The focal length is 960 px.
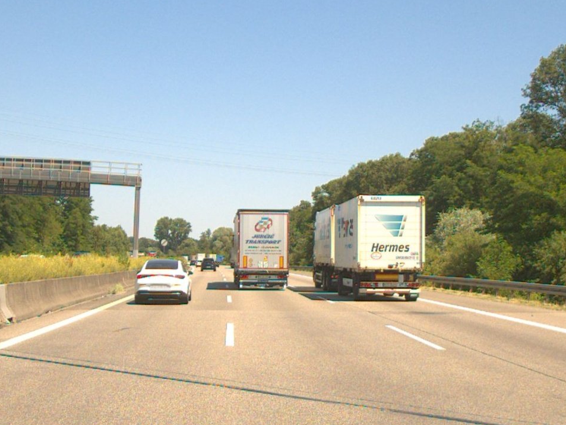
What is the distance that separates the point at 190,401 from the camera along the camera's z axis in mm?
9972

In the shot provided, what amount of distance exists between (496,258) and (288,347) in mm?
31848

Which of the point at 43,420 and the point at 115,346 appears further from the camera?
the point at 115,346

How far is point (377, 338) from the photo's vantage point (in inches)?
726

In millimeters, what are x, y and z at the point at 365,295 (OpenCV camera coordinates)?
(3052, 2918, 35534)

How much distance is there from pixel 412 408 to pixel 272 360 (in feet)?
15.2

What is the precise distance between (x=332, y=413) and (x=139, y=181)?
6638 cm

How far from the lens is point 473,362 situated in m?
14.4

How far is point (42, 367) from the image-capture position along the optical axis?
508 inches

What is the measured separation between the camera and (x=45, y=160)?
7543 cm

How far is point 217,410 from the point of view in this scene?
9.40 meters

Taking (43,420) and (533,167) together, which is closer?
(43,420)

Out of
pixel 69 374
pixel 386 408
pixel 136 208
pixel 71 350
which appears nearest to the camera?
pixel 386 408

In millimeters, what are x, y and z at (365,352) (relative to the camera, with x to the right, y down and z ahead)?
(1338, 2174, 15588)

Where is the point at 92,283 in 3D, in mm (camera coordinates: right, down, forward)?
(-7560, 2664, 37640)

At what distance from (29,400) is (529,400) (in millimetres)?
5458

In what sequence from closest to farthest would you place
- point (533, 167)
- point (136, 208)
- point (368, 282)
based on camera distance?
1. point (368, 282)
2. point (533, 167)
3. point (136, 208)

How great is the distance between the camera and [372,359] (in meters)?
14.6

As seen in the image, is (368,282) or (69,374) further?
(368,282)

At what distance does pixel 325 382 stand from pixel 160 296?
19005mm

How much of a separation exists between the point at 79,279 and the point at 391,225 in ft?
37.8

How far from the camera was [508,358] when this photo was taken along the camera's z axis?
1512 centimetres

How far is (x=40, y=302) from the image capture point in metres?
26.2
